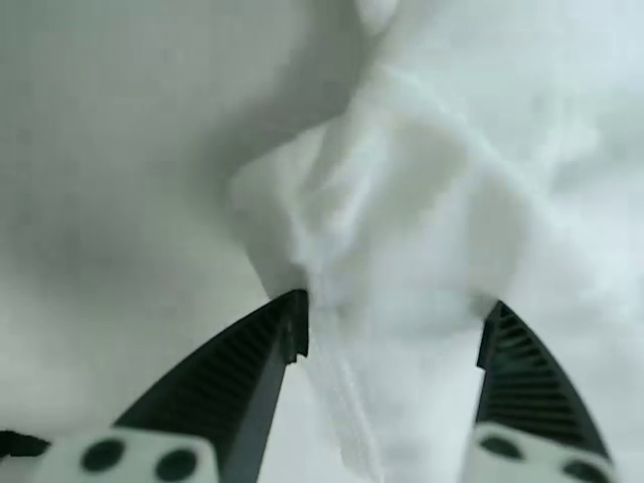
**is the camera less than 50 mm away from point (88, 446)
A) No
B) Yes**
A

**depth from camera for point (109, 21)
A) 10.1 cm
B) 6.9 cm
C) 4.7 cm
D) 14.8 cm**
A

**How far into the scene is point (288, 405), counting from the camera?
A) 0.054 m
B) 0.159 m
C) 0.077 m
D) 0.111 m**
B

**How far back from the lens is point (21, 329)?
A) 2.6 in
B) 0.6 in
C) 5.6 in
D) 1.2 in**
C

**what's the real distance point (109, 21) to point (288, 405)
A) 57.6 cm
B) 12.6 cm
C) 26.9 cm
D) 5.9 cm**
B

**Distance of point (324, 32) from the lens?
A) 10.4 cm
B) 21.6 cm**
A

